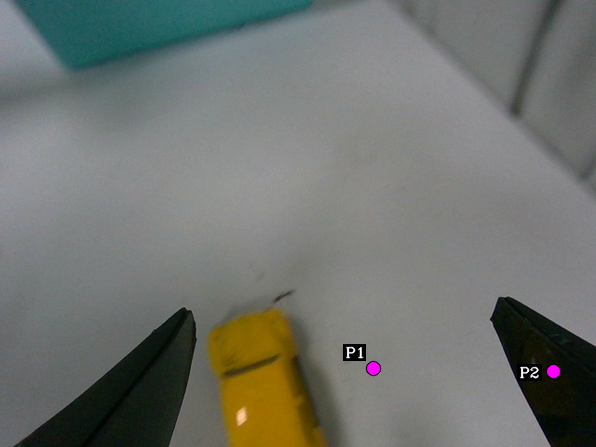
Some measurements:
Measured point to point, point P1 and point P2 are 17.8 centimeters apart.
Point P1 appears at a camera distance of 24.6 centimeters.
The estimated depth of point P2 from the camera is 7.9 centimeters.
